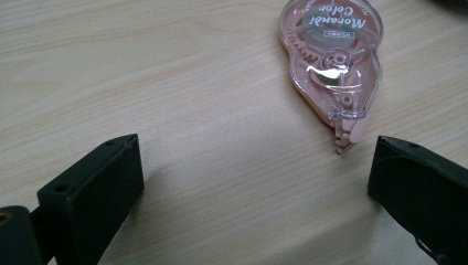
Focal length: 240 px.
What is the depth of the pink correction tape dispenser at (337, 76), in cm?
11.3
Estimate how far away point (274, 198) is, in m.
0.098
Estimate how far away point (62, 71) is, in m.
0.128
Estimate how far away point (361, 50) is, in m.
0.119
